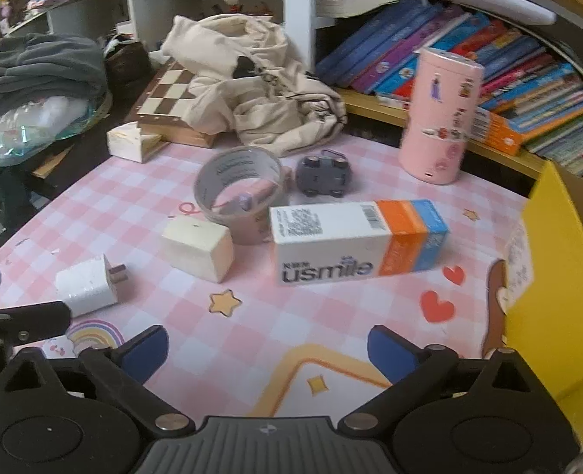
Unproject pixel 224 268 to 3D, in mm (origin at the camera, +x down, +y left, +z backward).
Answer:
(26, 55, -261)

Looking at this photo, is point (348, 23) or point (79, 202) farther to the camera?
point (348, 23)

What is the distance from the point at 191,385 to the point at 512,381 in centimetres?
19.3

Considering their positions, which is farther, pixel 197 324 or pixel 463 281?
pixel 463 281

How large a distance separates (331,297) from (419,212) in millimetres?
103

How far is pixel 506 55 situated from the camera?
35.1 cm

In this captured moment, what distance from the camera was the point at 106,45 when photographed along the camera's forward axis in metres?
0.436

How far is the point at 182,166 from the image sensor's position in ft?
1.286

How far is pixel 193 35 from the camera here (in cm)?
35.5

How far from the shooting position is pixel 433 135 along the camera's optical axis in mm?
344

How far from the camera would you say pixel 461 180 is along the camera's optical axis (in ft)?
1.305

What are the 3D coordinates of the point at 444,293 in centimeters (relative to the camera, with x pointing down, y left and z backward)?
(4.9, -13.8, -26.2)

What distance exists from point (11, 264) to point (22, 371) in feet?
1.054

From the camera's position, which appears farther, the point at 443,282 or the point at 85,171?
the point at 85,171

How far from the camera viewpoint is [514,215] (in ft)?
1.159

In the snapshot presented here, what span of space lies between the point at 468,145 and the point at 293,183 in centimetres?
27.4

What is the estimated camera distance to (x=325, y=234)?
0.767ft

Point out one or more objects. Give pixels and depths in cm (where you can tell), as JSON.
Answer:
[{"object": "yellow cardboard box", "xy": [553, 275]}, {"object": "pink cylinder", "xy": [441, 116], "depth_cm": 32.6}, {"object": "white charger plug", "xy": [88, 285], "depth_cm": 21.9}, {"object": "tape roll", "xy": [238, 189]}, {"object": "cream block", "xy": [199, 248], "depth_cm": 23.7}, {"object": "small dark toy", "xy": [322, 175], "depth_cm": 33.5}]
